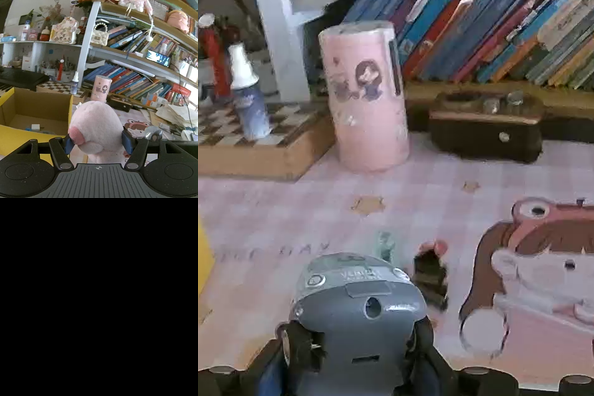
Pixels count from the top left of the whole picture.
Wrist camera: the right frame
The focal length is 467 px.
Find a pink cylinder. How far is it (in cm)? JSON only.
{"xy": [363, 93], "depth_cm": 47.5}
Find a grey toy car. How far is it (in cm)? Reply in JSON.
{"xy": [355, 324], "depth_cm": 11.6}
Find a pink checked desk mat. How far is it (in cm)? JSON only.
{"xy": [300, 205], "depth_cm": 49.7}
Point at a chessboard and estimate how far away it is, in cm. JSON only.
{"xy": [252, 136], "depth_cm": 54.7}
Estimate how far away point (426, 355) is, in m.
0.114
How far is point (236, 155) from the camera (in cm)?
55.2
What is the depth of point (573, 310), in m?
0.313
